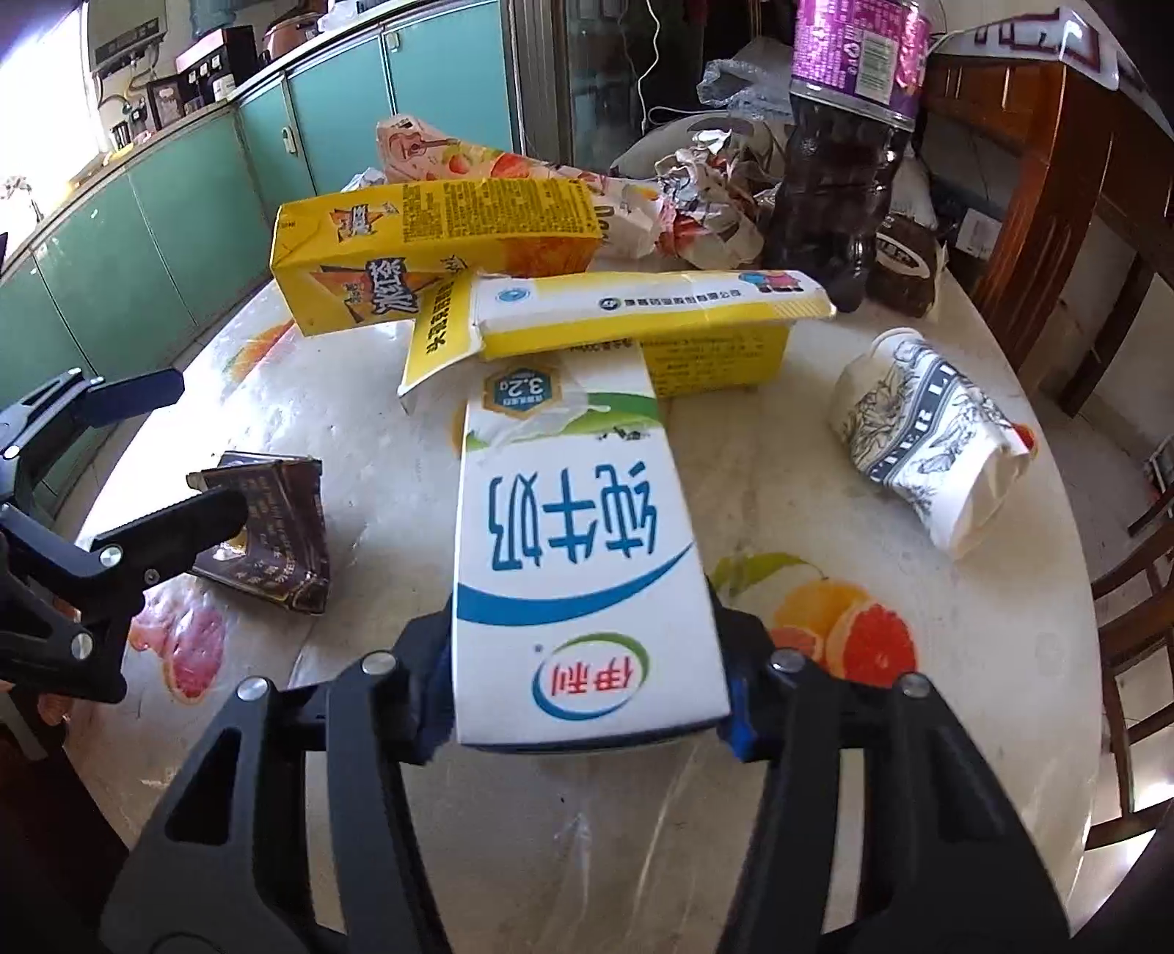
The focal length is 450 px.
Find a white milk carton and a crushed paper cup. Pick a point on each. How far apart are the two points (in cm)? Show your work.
White milk carton: at (585, 637), depth ≈ 7.9 cm
Crushed paper cup: at (915, 422), depth ≈ 12.9 cm
Offset in the image plane ≈ 12.6 cm
Depth offset = 12.9 - 7.9 = 5.0 cm
Total distance = √(offset in the image plane² + depth offset²) = √(12.6² + 5.0²) = 13.6 cm
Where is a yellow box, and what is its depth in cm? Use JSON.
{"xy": [365, 256], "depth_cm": 13.5}
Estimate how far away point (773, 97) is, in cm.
44.4
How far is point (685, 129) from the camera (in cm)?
52.0
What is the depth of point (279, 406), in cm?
18.0
